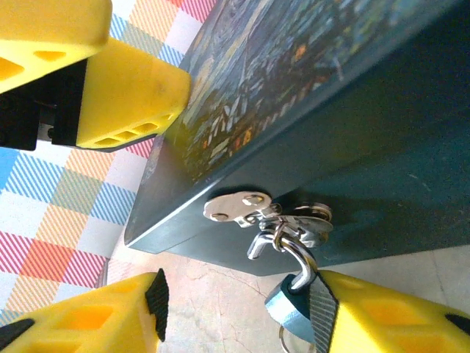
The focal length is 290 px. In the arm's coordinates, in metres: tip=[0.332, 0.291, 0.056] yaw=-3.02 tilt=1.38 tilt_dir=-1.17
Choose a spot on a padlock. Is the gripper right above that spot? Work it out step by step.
Padlock: at (285, 309)
Where the gripper would land: (271, 296)
Gap right in the picture ≈ 0.004 m
Gap up in the picture ≈ -0.005 m
Picture right, in the arm's axes = (cos(yaw), sin(yaw)) = (cos(-3.02), sin(-3.02)) = (-0.993, -0.121)
Picture up, in the arm's axes = (-sin(yaw), cos(yaw)) = (0.121, -0.993)
Move = gap right × picture right + gap up × picture up = 0.004 × (-0.993, -0.121) + (-0.005) × (0.121, -0.993) = (-0.005, 0.004) m
Goal = tip + move = (0.332, 0.291) + (-0.005, 0.004) = (0.327, 0.295) m
Length of the move = √((-0.005)² + 0.004²) = 0.006 m
Lined up (within 0.02 m)? 0.006 < 0.02, so yes
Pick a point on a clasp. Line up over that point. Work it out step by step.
Clasp: at (239, 206)
Where the gripper would land: (271, 296)
Gap right in the picture ≈ 0.027 m (as if seen from straight overhead; perspective puts the point's pixel left of the landing spot)
Gap up in the picture ≈ 0.008 m
Picture right, in the arm's axes = (cos(yaw), sin(yaw)) = (cos(-3.02), sin(-3.02)) = (-0.993, -0.121)
Picture up, in the arm's axes = (-sin(yaw), cos(yaw)) = (0.121, -0.993)
Move = gap right × picture right + gap up × picture up = 0.027 × (-0.993, -0.121) + 0.008 × (0.121, -0.993) = (-0.026, -0.011) m
Goal = tip + move = (0.332, 0.291) + (-0.026, -0.011) = (0.306, 0.280) m
Length of the move = √((-0.026)² + (-0.011)²) = 0.028 m
Lined up already (within 0.02 m)? 0.028 ≥ 0.02, so no
